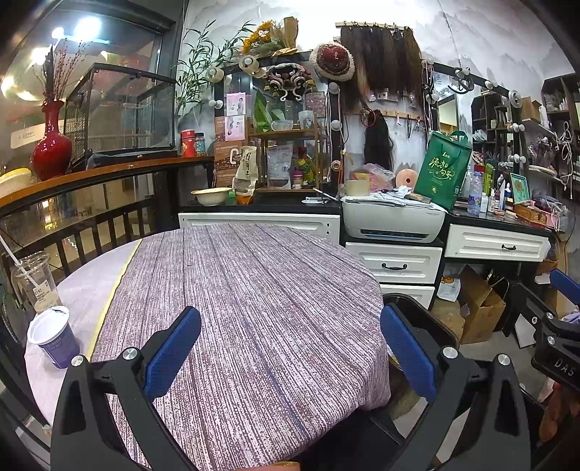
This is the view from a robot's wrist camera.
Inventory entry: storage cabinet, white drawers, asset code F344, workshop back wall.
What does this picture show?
It shows a cluttered room with a large cloth-covered table in front of white drawers and shelves, with hair hanging on the wall and blue-padded gripper fingers in the foreground.
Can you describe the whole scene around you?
You are facing a large table covered in a streaky purple-grey cloth, in a room that looks like a workshop or dressing area. Behind it are white drawers, a counter crowded with bags, bottles and containers, and long dark hair hanging from a rack on a marbled wall. On the left, a red vase and a dark-framed glass case stand on a raised wooden ledge.
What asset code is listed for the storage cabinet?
F344
Please compute the straight-line distance between pixel (224, 202) and the striped purple tablecloth located at (253, 308). I need it in mm. Tell me briefly.
Looks like 799 millimeters.
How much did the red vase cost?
I can't tell from the photo.
